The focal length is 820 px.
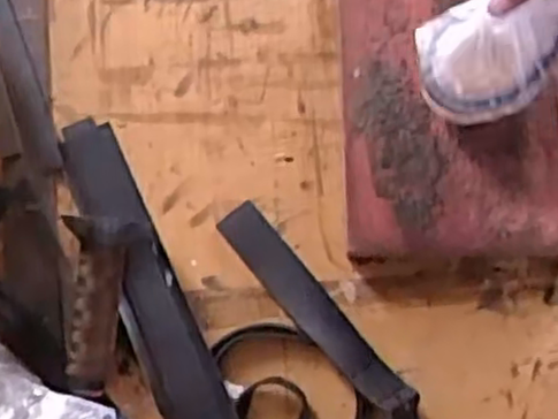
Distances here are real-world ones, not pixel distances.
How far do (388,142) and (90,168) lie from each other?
10.61 inches

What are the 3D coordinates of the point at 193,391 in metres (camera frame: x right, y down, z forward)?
(-0.069, 0.147, 0.665)

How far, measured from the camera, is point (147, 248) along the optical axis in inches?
27.88

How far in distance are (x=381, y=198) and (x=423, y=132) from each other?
75mm

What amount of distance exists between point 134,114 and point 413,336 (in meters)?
0.321

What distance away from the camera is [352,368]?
0.678m

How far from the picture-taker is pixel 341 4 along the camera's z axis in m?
0.746

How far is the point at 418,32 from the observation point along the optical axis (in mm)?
709

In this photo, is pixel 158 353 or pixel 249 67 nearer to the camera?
pixel 158 353

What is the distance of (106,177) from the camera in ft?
2.416

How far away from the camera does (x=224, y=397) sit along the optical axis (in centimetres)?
67.2

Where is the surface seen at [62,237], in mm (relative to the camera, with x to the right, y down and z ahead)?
(-189, 25, 713)

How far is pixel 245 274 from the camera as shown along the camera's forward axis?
713 mm

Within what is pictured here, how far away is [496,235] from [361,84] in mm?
177

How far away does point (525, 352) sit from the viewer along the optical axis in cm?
70.3

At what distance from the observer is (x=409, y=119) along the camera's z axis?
72.5 centimetres

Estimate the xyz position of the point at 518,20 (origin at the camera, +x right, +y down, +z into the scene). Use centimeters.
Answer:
(19.8, -15.6, 67.0)

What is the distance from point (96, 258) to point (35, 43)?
0.772 ft

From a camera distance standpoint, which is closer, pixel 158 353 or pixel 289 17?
pixel 158 353

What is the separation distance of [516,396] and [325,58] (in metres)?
0.345

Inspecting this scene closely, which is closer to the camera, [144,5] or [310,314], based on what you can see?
[310,314]
